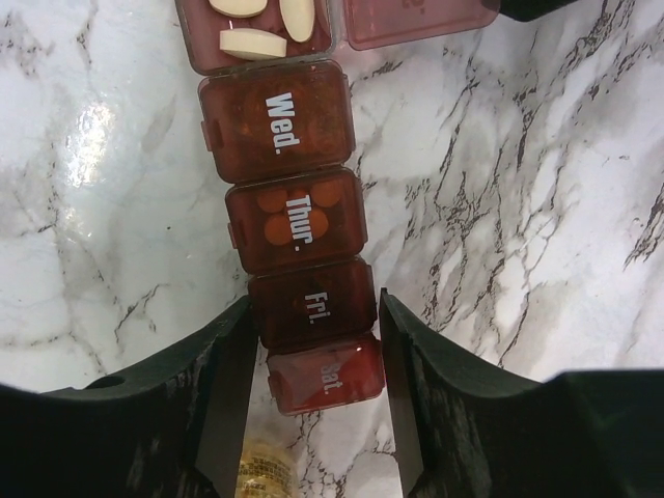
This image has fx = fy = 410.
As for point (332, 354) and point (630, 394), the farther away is point (332, 354).
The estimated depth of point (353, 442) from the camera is 19 cm.
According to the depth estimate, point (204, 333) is 10 cm from the camera.
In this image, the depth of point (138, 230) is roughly 14 cm.
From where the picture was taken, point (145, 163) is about 13 cm away.
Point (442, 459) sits 6 cm from the camera.
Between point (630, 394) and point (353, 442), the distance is 17 cm.
